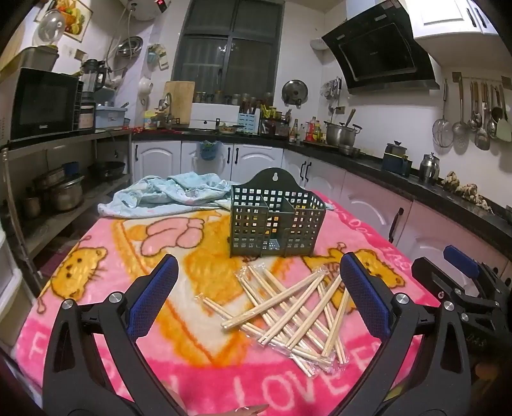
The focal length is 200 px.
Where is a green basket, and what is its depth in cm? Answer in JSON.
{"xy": [276, 217], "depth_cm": 36.1}
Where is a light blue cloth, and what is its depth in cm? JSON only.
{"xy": [185, 192], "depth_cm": 59.2}
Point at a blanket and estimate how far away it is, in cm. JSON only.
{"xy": [217, 370], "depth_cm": 15.3}
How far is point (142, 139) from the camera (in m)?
1.298
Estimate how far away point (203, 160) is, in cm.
147.1
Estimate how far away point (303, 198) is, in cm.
41.9
